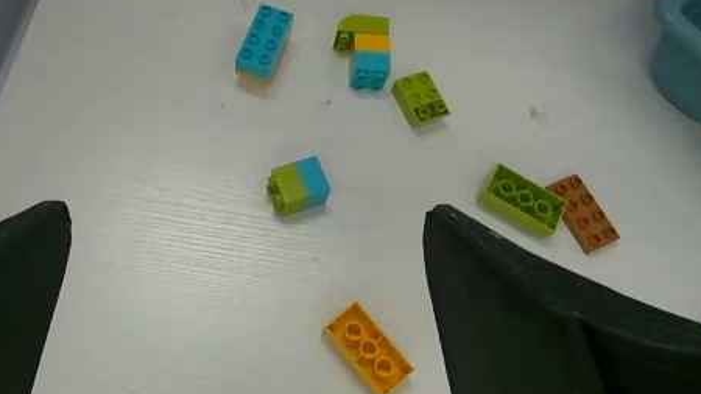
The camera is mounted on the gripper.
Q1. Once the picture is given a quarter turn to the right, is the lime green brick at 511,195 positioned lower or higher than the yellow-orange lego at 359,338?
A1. Lower.

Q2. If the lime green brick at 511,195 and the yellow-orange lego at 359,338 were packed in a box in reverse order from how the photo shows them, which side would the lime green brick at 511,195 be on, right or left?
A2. Left.

